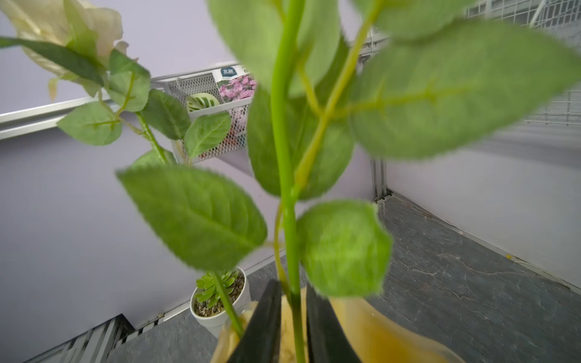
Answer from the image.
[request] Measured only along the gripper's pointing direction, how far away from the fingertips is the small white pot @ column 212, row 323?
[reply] 0.113 m in the pointing direction.
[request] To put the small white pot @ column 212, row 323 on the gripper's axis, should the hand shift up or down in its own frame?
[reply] The gripper should go down.
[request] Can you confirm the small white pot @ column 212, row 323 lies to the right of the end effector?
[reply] nope
